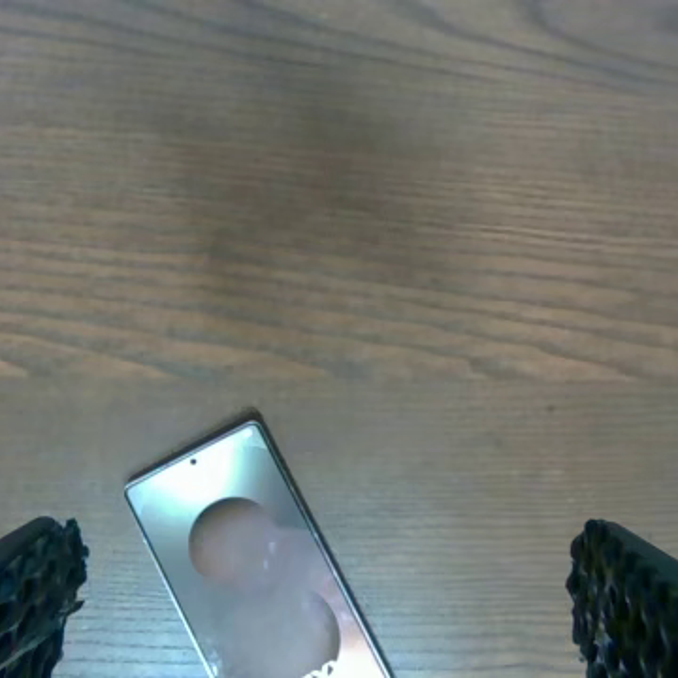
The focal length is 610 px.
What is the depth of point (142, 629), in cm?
30.3
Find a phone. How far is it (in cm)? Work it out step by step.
Location: (262, 599)
Opposite edges: (180, 613), (323, 542)
Apparent size = sqrt((323 - 180)^2 + (613 - 542)^2) = 160 px
Actual size: about 8.0 cm
Distance = focal length * actual size / apparent size = 610 * 8.0 / 160 = 30.5 cm
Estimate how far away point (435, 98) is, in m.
0.377
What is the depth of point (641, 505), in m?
0.350
